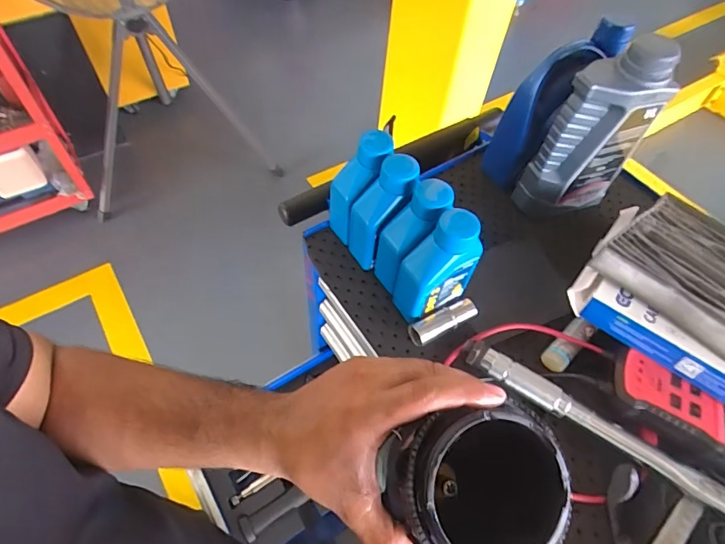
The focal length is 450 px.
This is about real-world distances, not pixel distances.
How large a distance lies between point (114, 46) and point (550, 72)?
169.1 centimetres

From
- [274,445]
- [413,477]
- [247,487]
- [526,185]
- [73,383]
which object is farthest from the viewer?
[247,487]

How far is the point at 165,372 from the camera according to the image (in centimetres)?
36.5

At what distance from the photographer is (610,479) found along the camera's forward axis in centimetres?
44.2

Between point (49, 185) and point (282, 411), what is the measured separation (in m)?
1.843

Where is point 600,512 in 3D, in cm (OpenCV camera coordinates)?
(22.3, 22.6, 43.3)

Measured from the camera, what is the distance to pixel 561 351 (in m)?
0.502

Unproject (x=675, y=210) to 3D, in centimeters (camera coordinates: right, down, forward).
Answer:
(39.2, -7.8, 58.2)

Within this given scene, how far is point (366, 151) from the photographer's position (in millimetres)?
491

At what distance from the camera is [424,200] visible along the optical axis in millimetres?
466

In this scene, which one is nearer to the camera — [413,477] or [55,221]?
[413,477]

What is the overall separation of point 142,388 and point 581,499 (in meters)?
0.409

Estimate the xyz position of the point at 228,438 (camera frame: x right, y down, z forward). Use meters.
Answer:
(-0.094, 0.116, 0.309)

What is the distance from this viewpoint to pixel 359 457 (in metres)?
0.273

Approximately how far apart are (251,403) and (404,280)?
0.226m

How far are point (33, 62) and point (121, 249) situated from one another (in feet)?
2.687

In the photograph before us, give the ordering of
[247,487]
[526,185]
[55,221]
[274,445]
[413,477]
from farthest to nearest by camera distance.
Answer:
[55,221]
[247,487]
[526,185]
[274,445]
[413,477]

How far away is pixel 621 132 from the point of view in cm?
54.5

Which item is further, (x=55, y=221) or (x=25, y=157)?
(x=55, y=221)

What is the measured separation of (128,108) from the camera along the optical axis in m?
2.272

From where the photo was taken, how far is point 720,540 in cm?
41.2

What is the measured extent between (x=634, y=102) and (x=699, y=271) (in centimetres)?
20.0

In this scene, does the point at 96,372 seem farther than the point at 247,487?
No
